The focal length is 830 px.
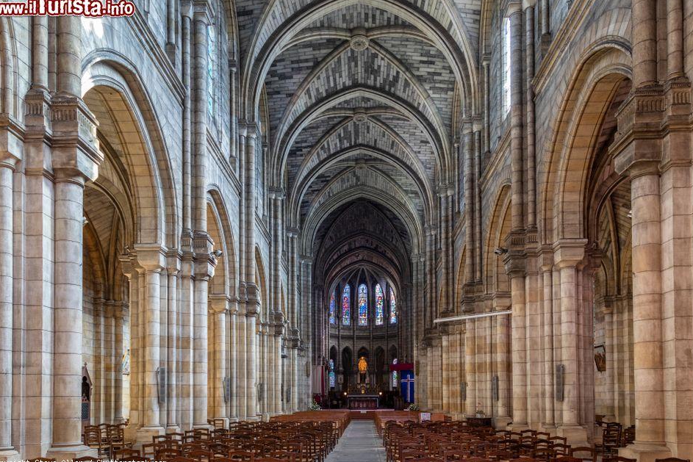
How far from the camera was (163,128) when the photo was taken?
21141 mm

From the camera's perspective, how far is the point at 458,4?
32.4 metres

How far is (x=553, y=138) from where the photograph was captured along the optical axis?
825 inches

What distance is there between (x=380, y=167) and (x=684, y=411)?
4692 cm

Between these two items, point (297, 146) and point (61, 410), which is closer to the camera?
point (61, 410)

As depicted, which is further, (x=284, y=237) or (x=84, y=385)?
(x=284, y=237)

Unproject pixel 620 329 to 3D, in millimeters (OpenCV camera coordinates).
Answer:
(11043, 3967, 33455)

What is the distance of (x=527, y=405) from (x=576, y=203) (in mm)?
6552

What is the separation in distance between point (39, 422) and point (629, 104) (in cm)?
1034

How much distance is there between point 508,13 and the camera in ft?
82.6

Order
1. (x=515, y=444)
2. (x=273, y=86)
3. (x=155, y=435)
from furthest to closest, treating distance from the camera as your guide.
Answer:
(x=273, y=86) → (x=155, y=435) → (x=515, y=444)

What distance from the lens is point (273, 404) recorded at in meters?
43.8

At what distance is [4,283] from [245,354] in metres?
21.4

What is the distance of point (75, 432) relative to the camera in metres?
13.4

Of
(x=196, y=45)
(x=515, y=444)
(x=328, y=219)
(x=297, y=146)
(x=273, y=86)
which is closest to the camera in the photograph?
(x=515, y=444)

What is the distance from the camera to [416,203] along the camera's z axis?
5993 centimetres

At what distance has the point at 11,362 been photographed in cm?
1220

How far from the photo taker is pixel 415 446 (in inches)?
668

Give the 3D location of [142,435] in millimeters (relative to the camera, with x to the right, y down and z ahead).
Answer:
(-4983, 5001, 20411)

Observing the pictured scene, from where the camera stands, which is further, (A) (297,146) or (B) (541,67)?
(A) (297,146)

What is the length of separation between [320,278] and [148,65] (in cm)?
5506

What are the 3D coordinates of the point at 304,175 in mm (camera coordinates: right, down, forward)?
(-2725, -3635, 54126)

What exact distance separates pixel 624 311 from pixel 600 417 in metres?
4.51
